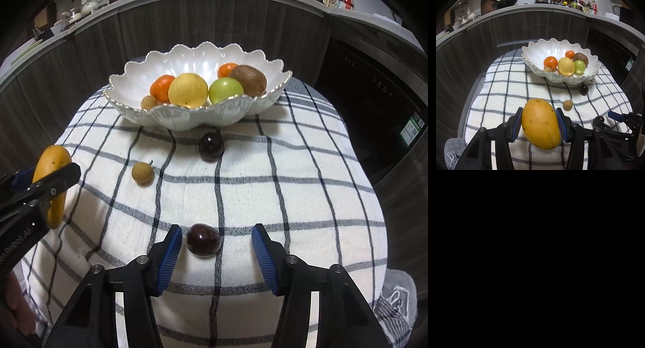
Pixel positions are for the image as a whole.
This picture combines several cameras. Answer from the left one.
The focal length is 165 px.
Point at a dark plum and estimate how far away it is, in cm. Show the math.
Position in the image: (203, 240)
Opposite edges: (186, 233), (220, 248)
Apparent size = √((220 − 186)² + (248 − 233)²) = 37 px
Actual size ≈ 2.7 cm
Distance from the camera = focal length × actual size ÷ apparent size = 165 × 2.7 ÷ 37 = 12.0 cm
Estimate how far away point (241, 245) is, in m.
0.133
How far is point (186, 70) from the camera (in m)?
0.282
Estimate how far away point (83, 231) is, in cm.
12.8
